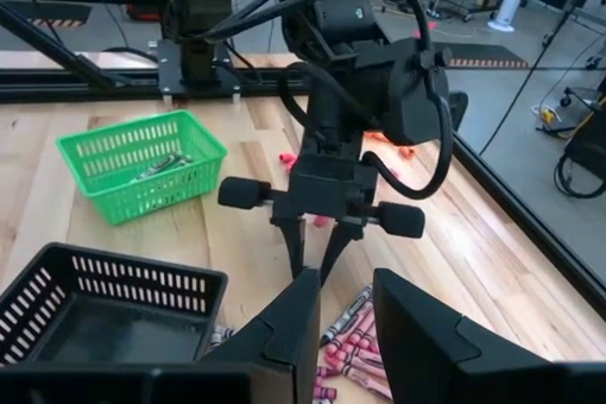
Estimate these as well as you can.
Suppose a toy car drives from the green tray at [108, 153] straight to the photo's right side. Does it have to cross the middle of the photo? Yes.
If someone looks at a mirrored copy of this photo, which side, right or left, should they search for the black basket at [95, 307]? Right.
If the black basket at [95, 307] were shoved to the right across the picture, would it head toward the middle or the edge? The middle.
